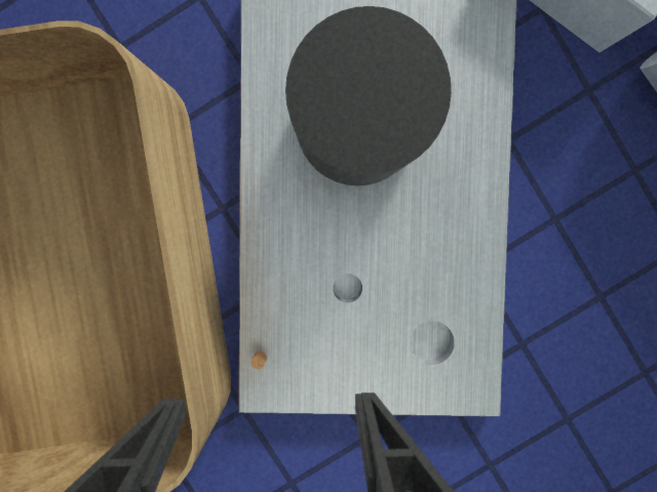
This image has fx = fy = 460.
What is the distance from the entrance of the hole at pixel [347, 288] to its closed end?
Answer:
9 mm
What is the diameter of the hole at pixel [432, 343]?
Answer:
20 mm
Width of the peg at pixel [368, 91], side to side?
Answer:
55 mm
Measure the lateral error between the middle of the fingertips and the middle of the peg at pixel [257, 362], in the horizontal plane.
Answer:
26 mm
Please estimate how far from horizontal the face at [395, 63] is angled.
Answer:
0 degrees
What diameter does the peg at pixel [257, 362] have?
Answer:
6 mm
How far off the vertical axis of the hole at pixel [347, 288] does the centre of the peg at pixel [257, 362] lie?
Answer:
51 mm
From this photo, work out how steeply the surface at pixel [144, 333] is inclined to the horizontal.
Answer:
0 degrees
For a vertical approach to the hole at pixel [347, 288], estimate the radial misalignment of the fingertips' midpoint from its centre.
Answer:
26 mm
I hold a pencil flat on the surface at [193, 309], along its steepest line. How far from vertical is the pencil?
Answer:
0 degrees
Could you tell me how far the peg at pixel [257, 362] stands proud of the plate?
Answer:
7 mm
